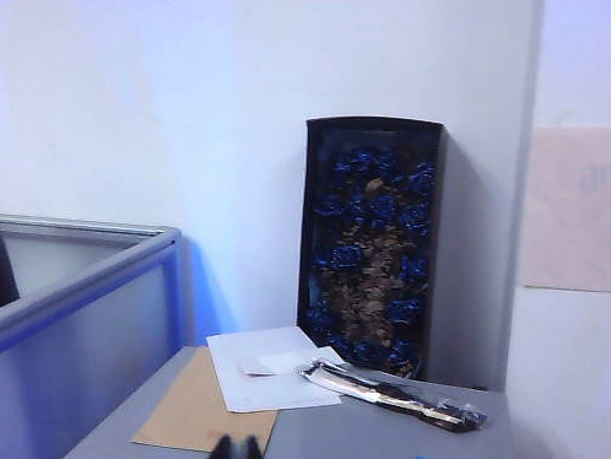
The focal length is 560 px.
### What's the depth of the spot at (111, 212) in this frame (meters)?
1.156

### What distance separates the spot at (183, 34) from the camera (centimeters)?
102.0

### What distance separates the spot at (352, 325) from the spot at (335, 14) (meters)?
0.518

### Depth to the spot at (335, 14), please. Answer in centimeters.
93.6

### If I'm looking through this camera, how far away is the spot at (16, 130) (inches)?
46.4

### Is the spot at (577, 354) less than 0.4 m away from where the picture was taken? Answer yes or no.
No.

